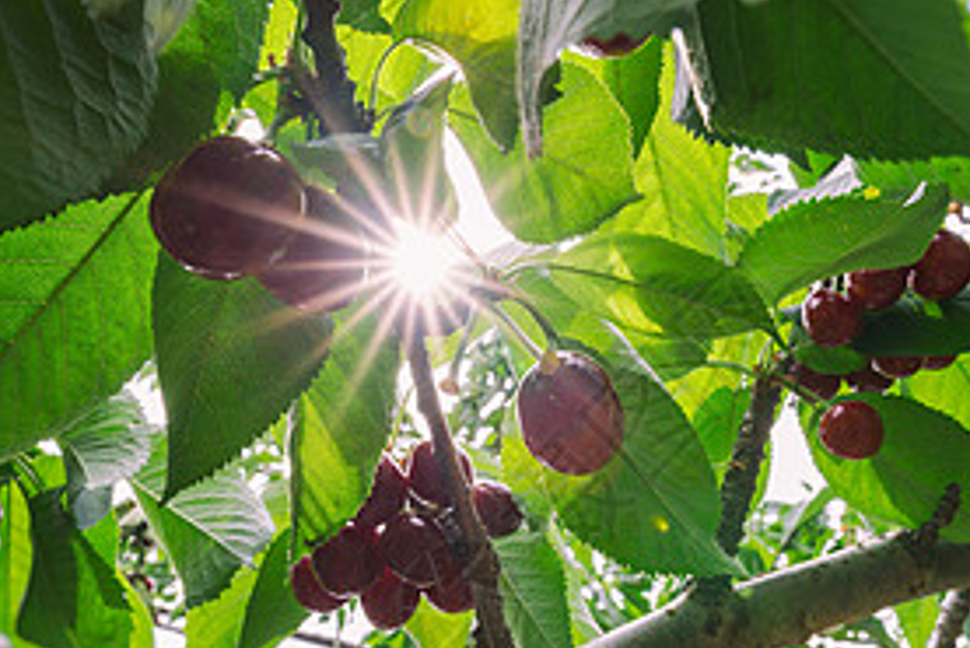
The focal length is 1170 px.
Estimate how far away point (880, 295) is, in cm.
32.4
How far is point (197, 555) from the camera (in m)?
0.340
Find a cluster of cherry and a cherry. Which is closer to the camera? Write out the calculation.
Cluster of cherry: at (849, 324), depth ≈ 32.6 cm
Cherry: at (229, 208), depth ≈ 21.1 cm
Compare the depths: 21.1 < 32.6
Closer: cherry
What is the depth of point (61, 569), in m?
0.306
